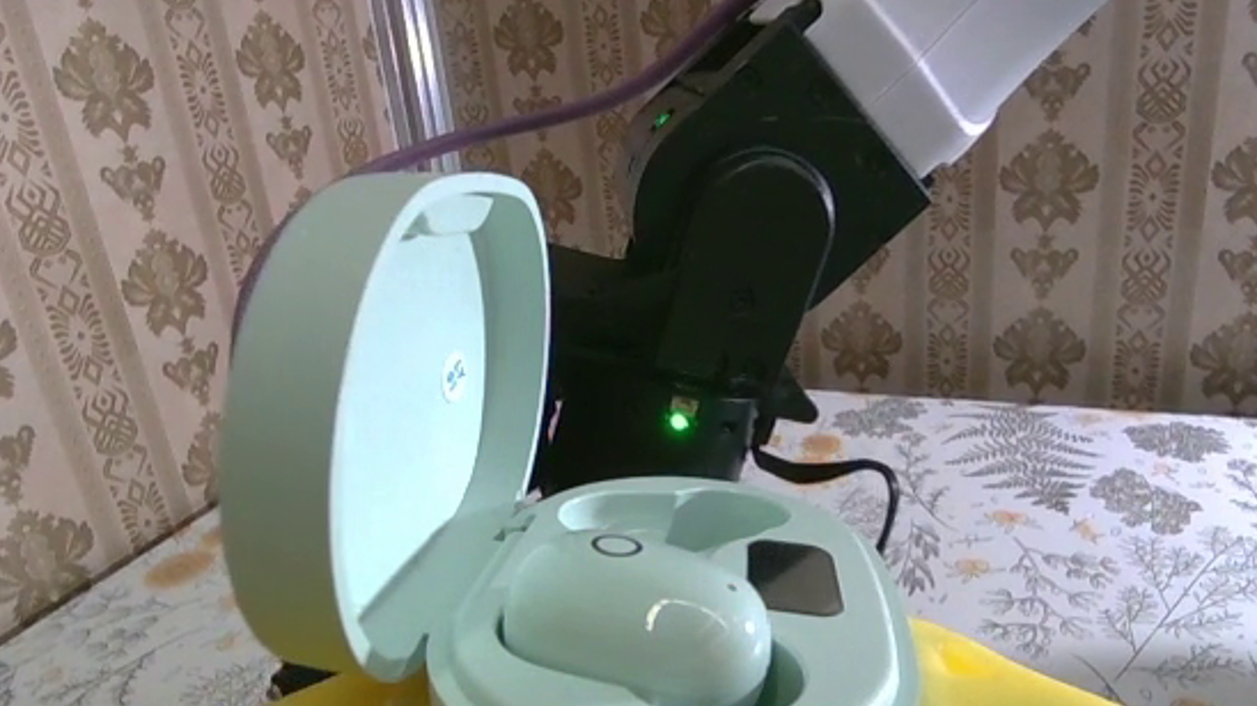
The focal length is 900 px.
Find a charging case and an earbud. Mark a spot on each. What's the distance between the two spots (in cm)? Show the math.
Charging case: pixel (384, 416), depth: about 8.0 cm
Earbud: pixel (647, 617), depth: about 6.5 cm
Offset in the image plane: about 2.7 cm
Depth offset = 8.0 - 6.5 = 1.5 cm
Total distance = sqrt(offset in the image plane^2 + depth offset^2) = sqrt(2.7^2 + 1.5^2) = 3.1 cm
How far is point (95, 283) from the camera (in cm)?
56.7
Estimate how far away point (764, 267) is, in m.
0.211
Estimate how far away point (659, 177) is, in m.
0.214
